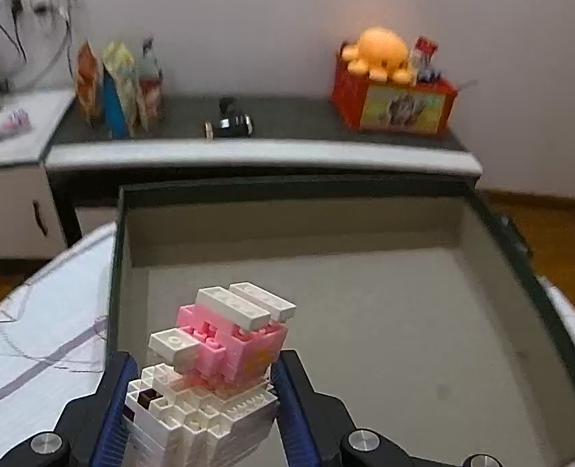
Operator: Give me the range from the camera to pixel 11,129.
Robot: 35 inches.
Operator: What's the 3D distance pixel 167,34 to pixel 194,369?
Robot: 47 inches.
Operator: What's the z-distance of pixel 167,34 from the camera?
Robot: 42 inches.
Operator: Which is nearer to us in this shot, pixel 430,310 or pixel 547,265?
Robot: Pixel 430,310.
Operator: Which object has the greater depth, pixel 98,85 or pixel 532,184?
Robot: Pixel 532,184.
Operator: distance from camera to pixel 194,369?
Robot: 4 inches.
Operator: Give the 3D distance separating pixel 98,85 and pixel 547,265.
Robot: 67 inches.
